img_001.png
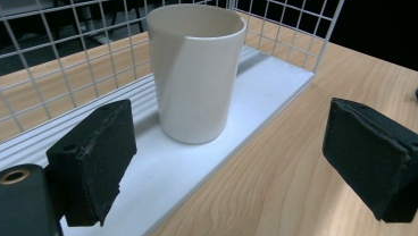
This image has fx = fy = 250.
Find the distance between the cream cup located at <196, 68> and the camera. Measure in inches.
around 6.7 in
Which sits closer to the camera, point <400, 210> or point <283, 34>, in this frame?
point <400, 210>
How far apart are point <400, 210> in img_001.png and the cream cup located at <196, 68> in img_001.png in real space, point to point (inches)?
around 5.3 in
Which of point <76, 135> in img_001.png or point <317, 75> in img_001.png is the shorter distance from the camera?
point <76, 135> in img_001.png
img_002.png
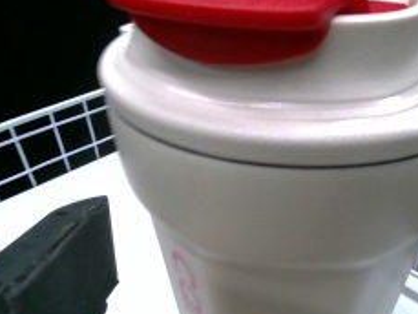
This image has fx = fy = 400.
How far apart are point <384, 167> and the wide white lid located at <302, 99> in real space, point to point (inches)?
around 0.7 in
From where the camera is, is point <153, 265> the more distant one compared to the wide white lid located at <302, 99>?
yes
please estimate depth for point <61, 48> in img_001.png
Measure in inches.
around 64.7 in
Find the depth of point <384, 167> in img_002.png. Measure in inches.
around 2.4 in
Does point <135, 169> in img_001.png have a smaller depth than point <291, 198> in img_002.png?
no
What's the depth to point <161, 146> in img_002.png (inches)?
around 2.9 in
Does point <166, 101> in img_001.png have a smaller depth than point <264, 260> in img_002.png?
no
